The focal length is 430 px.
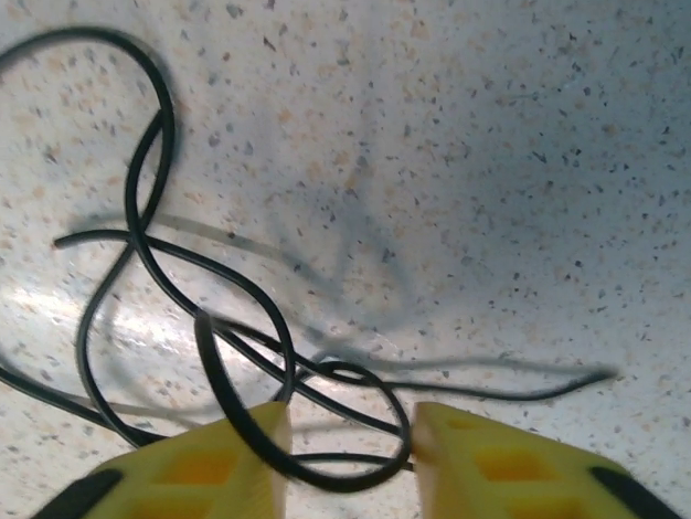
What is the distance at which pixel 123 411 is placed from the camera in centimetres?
14.0

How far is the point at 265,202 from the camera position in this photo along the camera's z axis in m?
0.128

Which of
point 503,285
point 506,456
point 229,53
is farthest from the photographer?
point 503,285

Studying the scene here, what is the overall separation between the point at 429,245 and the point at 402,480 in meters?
0.088

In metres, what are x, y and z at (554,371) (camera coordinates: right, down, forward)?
(0.073, 0.039, 0.149)

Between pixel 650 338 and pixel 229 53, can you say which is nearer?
pixel 229 53

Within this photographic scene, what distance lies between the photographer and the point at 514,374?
149 millimetres

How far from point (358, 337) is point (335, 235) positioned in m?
0.034

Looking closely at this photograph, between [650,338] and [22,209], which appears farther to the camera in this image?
[650,338]

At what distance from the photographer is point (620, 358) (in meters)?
0.150

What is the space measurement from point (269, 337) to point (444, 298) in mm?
57

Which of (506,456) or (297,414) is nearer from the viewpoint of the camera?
(506,456)

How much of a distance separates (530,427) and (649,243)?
0.247 ft

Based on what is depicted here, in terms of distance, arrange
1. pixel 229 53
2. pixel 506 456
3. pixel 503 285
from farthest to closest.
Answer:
pixel 503 285 → pixel 229 53 → pixel 506 456

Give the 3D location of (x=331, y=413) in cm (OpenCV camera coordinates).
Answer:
(-0.5, 5.2, 14.6)

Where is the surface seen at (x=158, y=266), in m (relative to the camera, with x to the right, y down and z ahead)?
(-0.056, 0.002, 0.128)

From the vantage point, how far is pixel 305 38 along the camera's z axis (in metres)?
0.118

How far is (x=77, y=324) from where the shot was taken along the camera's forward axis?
0.132m

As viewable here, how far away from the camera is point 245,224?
12.9 centimetres

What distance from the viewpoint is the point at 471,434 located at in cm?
7.4

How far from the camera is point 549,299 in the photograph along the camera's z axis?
5.62 inches

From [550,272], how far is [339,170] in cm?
7.6

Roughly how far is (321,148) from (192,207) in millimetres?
42
